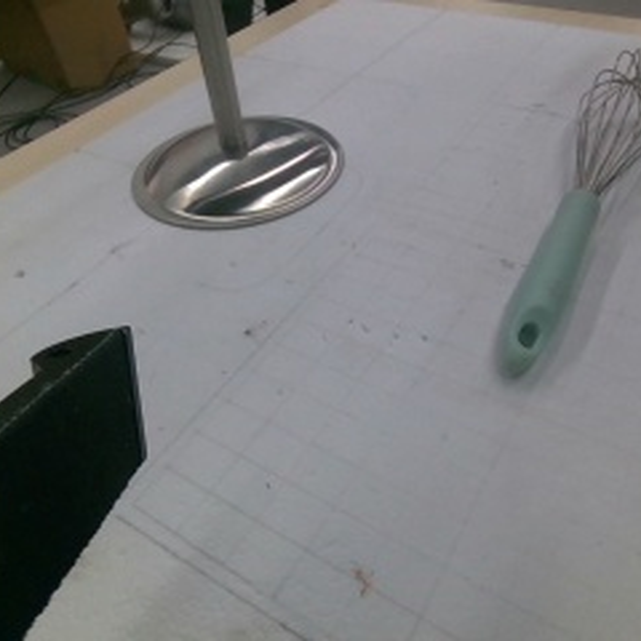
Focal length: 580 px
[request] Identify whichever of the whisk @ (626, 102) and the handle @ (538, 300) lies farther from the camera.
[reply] The whisk.
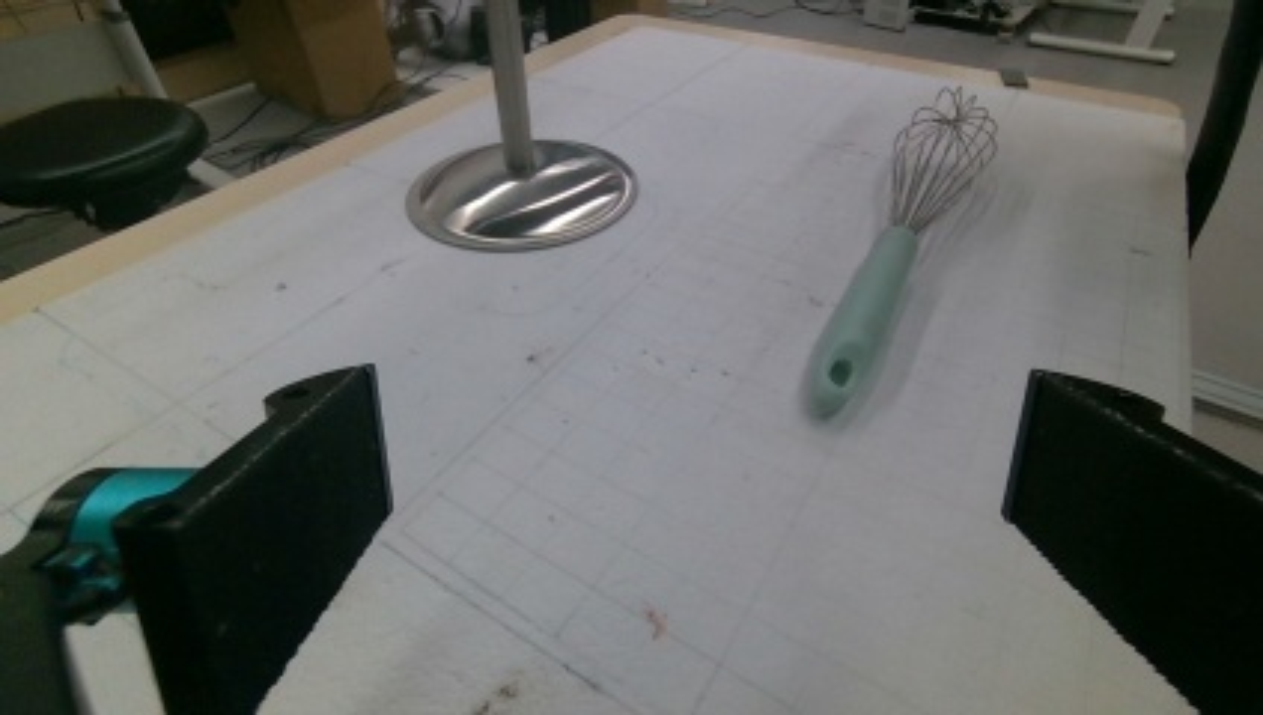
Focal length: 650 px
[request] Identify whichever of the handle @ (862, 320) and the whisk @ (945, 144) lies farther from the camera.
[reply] The whisk.
